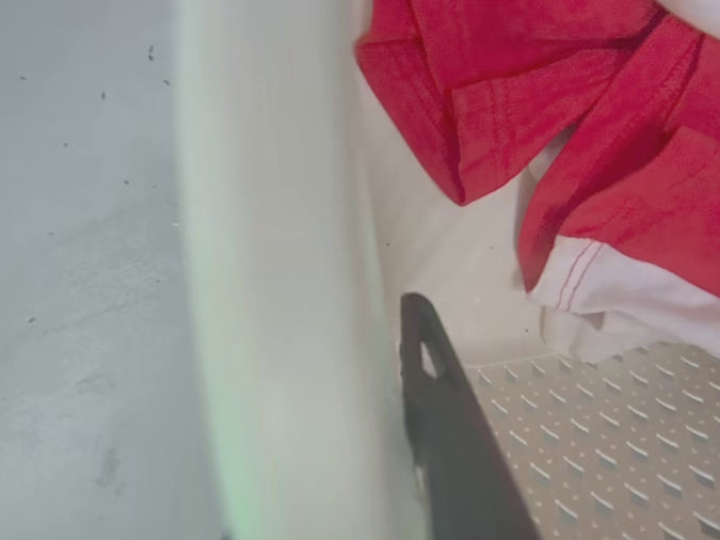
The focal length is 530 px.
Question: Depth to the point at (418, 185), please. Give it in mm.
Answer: 226

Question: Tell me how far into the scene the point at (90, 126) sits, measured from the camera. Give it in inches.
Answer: 8.2

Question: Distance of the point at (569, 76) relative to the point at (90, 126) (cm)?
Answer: 18.2

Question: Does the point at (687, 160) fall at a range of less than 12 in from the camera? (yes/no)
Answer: Yes.

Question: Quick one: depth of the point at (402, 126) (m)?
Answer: 0.211

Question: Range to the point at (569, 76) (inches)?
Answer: 7.5

